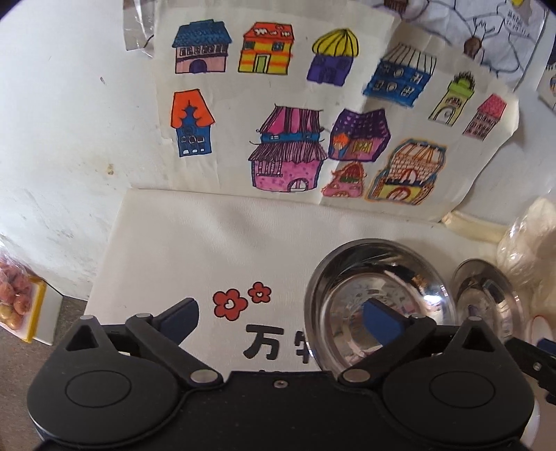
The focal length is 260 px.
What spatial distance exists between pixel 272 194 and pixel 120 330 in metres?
0.248

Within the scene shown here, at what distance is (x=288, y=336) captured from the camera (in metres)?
0.225

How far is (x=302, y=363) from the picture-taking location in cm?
21.3

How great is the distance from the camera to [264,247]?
0.273 metres

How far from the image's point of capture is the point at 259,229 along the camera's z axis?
11.18 inches

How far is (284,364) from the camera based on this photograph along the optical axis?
0.210 meters

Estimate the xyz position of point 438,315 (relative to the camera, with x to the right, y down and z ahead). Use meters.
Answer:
(0.164, 0.080, 0.227)

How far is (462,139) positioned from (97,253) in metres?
0.641

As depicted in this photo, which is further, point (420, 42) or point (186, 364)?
point (420, 42)

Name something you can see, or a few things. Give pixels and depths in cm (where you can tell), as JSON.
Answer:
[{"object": "steel bowl", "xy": [379, 295]}, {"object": "white table cloth", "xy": [195, 250], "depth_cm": 25.8}]

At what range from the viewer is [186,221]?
275 mm

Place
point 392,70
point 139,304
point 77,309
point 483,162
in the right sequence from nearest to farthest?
point 392,70 → point 139,304 → point 483,162 → point 77,309

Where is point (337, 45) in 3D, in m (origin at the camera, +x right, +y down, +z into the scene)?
(0.044, -0.152, 0.159)

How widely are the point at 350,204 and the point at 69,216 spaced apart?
0.456m

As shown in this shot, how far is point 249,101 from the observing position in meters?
0.208

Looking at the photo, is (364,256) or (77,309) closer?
(364,256)

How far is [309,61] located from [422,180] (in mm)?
193

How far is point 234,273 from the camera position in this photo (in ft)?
0.826
